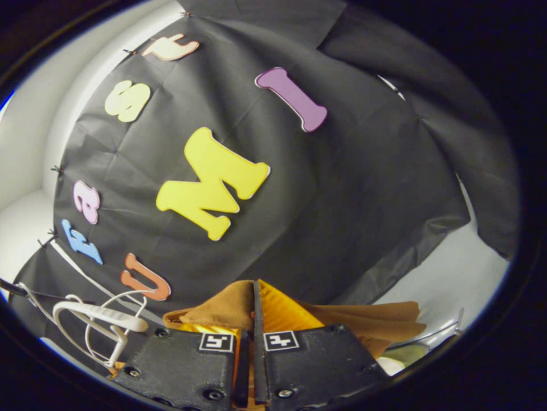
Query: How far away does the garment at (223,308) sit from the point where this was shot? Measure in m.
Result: 0.096 m.
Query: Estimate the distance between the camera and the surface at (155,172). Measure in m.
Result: 0.547 m.
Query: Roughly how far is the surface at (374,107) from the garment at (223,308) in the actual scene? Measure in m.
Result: 0.923 m.
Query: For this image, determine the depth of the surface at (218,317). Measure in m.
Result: 0.085 m.
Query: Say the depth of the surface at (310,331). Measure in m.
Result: 0.065 m.
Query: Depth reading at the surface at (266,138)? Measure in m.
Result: 0.591 m.
